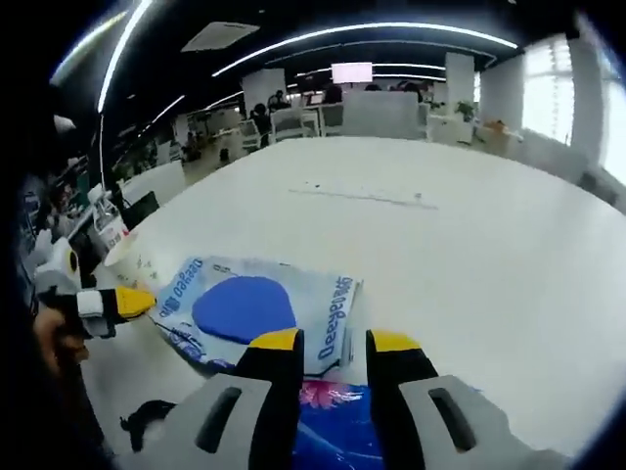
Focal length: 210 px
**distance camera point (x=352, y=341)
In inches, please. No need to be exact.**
6 inches.

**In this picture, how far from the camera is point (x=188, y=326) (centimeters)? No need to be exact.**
17 centimeters.

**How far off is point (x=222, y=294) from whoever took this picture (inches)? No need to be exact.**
8 inches.

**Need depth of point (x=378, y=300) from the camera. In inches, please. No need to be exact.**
8 inches.

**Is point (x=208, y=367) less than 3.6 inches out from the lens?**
No.

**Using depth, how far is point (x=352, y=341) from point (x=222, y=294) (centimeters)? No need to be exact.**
14 centimeters.

